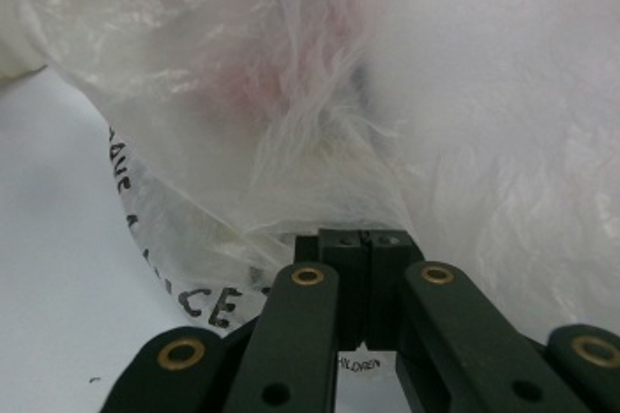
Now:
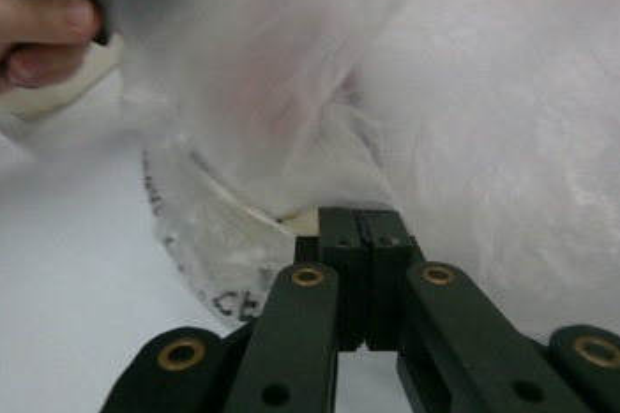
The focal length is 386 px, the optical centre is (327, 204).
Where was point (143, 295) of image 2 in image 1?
[109, 296]
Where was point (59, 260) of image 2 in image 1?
[16, 249]
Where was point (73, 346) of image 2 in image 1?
[25, 353]
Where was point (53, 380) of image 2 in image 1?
[0, 392]
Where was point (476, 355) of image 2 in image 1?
on the gripper
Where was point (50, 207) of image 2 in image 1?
[11, 188]
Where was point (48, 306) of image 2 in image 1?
[1, 303]
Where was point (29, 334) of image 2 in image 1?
out of view
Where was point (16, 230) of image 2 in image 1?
out of view
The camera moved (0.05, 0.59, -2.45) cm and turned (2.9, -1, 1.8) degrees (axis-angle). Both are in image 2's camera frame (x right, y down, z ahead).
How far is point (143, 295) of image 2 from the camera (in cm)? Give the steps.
Match in image 1: (109, 296)
Lens distortion: small
Without the rotation = (109, 296) rotated by (-2.9, 1, -1.8) degrees = (118, 323)
Parallax in y = 323 - 295 = 28 px
Pixels from centre = 323 - 204 = 119 px
Depth = (focal length * move down - pixels from centre * move ahead) / parallax = (386 * 0.59 - 119 * (-2.45)) / 28 = (227.74 - (-291.55)) / 28 = 519.29 / 28 = 18.5 cm
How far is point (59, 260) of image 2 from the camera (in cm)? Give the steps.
Match in image 1: (16, 249)
Lens distortion: small
Without the rotation = (16, 249) rotated by (-2.9, 1, -1.8) degrees = (26, 278)
Parallax in x = 26 - 59 = -33 px
Pixels from centre = 26 - 327 = -301 px
Depth = (focal length * move right - pixels from centre * move ahead) / parallax = (386 * 0.05 - (-301) * (-2.45)) / (-33) = (19.3 - 737.45) / (-33) = -718.15 / (-33) = 21.8 cm
